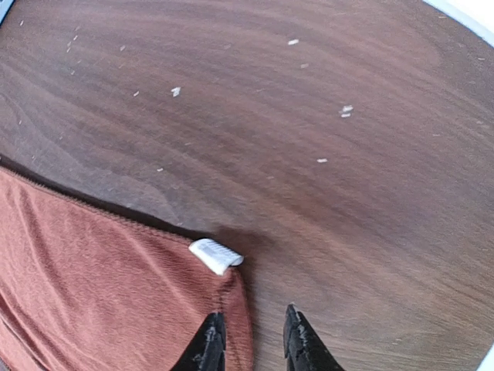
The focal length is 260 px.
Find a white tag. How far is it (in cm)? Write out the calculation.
Location: (214, 255)
Edge pixels: (192, 243), (230, 265)
Span in the image = √((230 − 192)² + (265 − 243)²) = 44 px
Physical span ≈ 2.7 cm
Distance = focal length × physical span / span in the image = 260 × 2.7 / 44 = 16.0 cm
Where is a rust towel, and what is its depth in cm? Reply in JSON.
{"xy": [105, 291], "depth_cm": 16.8}
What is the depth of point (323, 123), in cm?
15.3
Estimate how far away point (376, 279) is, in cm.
14.6
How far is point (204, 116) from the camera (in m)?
0.16
